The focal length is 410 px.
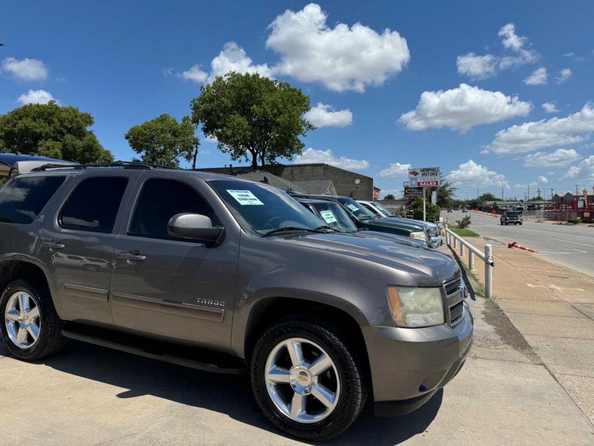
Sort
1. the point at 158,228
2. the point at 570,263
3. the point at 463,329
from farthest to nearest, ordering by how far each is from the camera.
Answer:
the point at 570,263
the point at 158,228
the point at 463,329

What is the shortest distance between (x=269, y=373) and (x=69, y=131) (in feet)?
160

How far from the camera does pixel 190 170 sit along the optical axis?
12.8 feet

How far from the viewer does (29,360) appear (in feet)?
13.6

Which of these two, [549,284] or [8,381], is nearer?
[8,381]

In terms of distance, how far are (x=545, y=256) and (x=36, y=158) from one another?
15698 millimetres

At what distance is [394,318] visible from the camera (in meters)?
2.57

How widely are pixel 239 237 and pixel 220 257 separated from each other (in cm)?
20

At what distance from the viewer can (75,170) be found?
4.23m

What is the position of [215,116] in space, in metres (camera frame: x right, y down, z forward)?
(-11.10, -14.40, 55.66)

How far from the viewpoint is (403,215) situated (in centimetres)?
3095

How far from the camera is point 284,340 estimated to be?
9.21 feet

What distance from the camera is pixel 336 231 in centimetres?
388

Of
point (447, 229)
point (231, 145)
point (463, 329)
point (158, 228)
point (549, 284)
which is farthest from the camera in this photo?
point (231, 145)

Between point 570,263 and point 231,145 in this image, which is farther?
point 231,145

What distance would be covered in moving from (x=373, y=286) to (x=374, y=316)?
0.62ft

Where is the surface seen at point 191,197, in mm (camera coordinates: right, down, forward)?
(-887, -213, 3455)

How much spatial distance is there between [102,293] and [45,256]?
0.83 meters

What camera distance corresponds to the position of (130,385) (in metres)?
3.68

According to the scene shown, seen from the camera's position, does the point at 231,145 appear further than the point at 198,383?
Yes

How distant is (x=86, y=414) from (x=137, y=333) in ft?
2.22

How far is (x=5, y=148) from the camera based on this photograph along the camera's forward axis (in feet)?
137

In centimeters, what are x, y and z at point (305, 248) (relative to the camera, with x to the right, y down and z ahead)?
(6, 18, 286)
